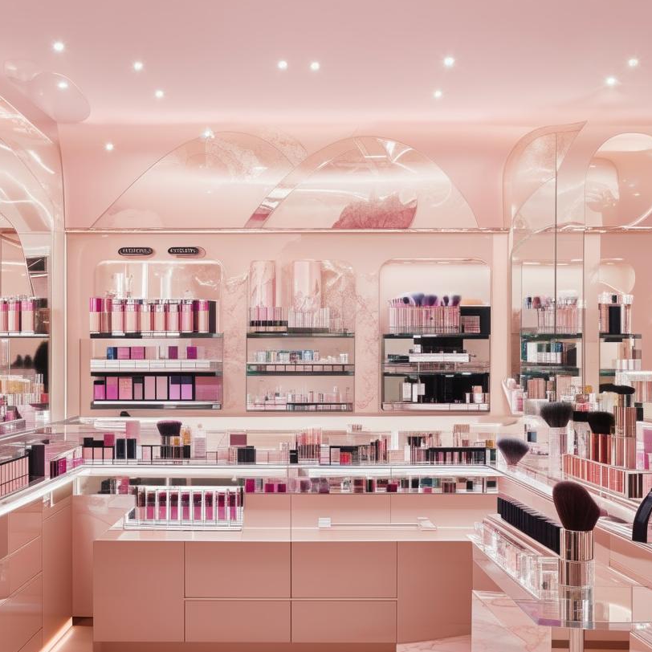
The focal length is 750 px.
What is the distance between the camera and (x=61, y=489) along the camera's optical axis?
4.29 meters

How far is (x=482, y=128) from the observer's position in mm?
5171

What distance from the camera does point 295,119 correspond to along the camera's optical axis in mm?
5044

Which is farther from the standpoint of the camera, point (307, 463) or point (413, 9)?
point (307, 463)

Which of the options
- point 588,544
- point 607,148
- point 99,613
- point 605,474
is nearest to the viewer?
point 588,544

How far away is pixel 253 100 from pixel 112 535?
2.74m

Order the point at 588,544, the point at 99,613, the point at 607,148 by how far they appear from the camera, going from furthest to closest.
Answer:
the point at 607,148
the point at 99,613
the point at 588,544

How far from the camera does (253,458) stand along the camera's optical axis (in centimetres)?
457

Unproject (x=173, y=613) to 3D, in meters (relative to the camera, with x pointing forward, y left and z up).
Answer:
(4.04, 0.85, -1.59)

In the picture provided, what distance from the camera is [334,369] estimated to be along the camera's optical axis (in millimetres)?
5344

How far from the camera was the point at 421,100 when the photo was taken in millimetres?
4691

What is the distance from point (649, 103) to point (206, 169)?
9.38 ft

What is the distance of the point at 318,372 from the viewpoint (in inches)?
210

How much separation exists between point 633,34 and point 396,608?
3.22 metres

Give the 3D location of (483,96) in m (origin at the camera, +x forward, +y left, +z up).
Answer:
(4.62, -0.95, 1.39)

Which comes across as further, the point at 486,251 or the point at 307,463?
the point at 486,251

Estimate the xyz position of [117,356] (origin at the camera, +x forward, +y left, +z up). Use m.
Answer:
(5.31, 1.50, -0.22)

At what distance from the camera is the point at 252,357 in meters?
5.33

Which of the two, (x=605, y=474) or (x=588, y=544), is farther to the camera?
(x=605, y=474)

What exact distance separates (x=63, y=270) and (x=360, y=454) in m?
2.49

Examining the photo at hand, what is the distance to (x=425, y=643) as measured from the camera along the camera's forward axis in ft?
13.5

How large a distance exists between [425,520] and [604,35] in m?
2.74

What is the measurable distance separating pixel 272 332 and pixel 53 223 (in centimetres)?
170
